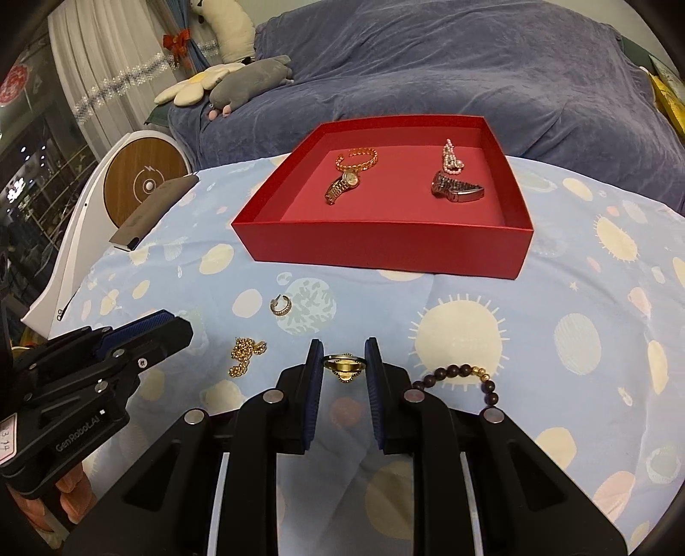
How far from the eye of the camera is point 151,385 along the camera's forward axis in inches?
7.18

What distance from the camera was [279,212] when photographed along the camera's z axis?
0.926 ft

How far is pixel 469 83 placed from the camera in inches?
21.70

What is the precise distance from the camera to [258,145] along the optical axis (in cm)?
87.4

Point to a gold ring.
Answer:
(344, 363)

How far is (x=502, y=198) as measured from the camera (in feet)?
0.703

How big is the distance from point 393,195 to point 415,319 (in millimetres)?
150

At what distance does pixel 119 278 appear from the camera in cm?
31.9

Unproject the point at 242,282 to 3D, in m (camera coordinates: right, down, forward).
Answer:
(-0.095, 0.005, 0.238)

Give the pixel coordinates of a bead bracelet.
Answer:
(464, 372)

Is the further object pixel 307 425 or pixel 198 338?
pixel 198 338

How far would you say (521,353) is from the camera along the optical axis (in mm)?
139

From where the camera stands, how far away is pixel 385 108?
0.648m

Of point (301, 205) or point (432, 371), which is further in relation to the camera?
point (301, 205)

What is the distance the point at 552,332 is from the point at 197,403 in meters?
0.269

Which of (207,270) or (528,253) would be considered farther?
(207,270)

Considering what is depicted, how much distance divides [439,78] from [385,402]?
88.3 centimetres

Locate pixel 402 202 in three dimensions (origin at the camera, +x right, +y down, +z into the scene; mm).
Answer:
(61, -78, 260)

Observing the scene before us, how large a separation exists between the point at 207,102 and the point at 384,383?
1378 millimetres
